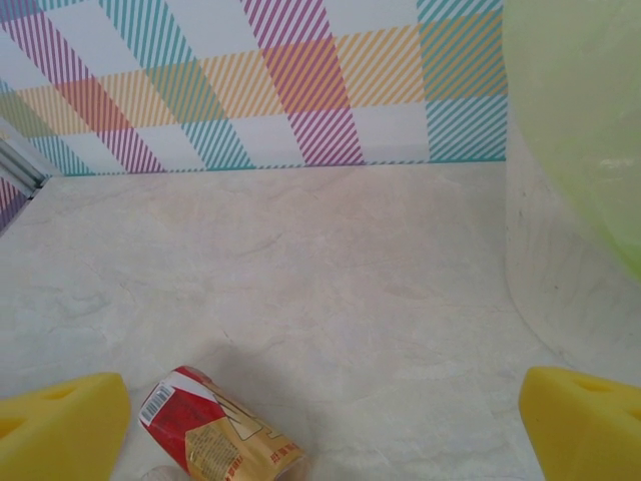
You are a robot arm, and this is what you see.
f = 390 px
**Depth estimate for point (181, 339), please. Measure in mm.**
440

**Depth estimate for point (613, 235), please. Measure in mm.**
153

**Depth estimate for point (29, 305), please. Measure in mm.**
549

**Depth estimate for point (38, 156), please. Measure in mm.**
738

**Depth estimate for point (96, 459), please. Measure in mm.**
82

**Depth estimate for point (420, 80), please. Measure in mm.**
422

